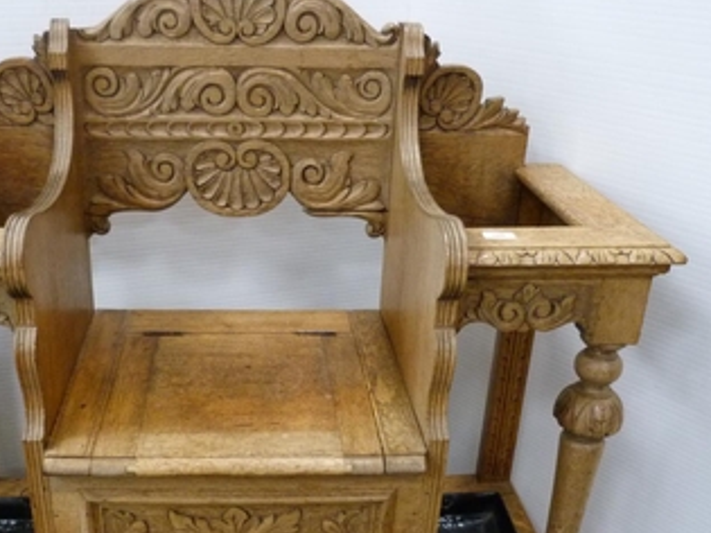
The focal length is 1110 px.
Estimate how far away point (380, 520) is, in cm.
148.2
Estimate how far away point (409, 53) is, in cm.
149.9
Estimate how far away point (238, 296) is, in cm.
193.4
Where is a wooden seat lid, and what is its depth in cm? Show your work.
Pixel: (235, 398)
Opposite edges: (68, 398), (407, 398)
Span in pixels = 407 - 68 = 339 px
Physical span: about 47.3 cm
Distance = focal length * physical span / span in pixels = 1110 * 47.3 / 339 = 154.9 cm
